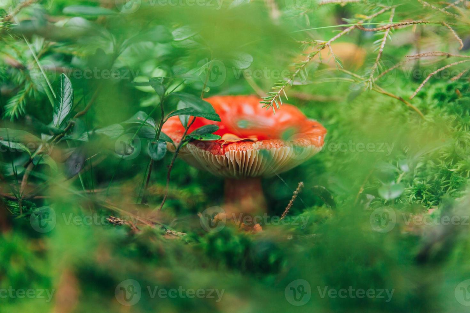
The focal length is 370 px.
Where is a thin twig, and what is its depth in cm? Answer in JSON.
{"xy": [181, 145], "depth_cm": 19.5}
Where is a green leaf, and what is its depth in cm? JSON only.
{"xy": [195, 114], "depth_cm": 17.7}
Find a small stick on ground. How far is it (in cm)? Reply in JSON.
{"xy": [293, 199], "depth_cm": 19.7}
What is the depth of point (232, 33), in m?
0.150
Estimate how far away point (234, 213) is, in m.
0.237
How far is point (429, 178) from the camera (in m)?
0.198
